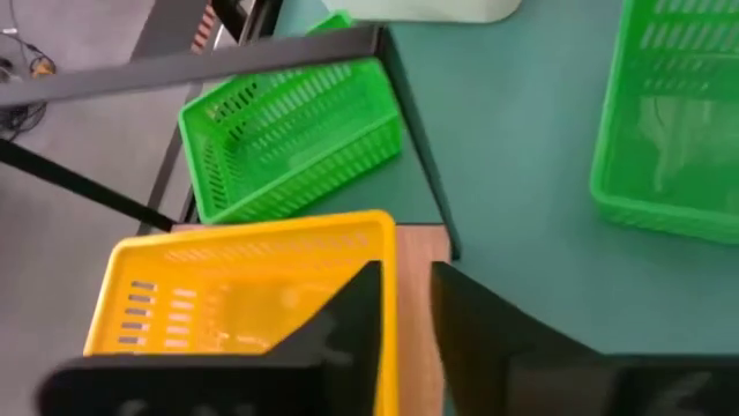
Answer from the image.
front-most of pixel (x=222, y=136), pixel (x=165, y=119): Pixel (x=222, y=136).
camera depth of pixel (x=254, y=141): 0.289 m.
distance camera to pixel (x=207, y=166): 0.256 m.
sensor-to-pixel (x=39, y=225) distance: 1.335 m.
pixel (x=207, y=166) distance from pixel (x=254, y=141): 0.046 m.
